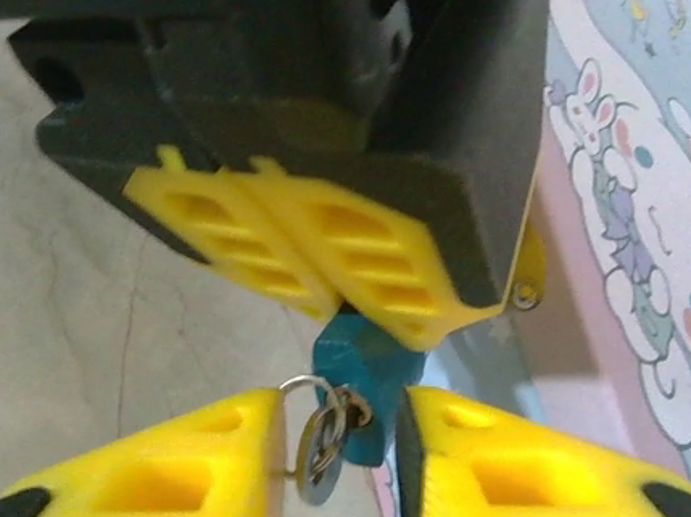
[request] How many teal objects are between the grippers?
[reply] One
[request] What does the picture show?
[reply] Yellow and black gripper fingers near a teal object with metal rings attached, above a pale marbled surface beside a pastel cartoon rabbit print.
[request] fingers to the point at <331, 451> how far
I need it in inches.
[reply] 0.2 in in a straight line.
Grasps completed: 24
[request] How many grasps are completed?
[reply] 24 grasps
